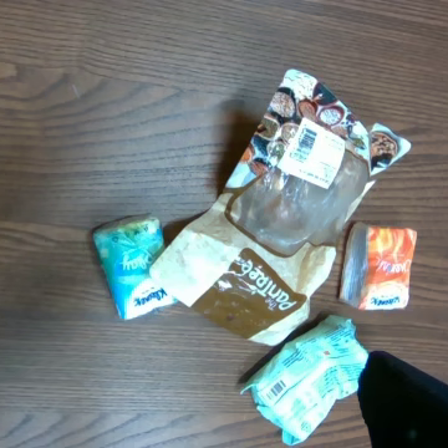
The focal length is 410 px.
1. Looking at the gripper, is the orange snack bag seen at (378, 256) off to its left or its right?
right
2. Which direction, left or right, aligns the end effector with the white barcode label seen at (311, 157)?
right
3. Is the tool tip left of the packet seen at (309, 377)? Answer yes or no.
yes
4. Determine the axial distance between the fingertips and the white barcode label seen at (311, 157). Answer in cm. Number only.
21.7
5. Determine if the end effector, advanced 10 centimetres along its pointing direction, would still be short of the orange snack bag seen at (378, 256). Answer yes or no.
yes
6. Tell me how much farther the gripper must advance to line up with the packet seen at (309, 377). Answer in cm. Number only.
19.3
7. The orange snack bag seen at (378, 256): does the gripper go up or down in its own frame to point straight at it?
down
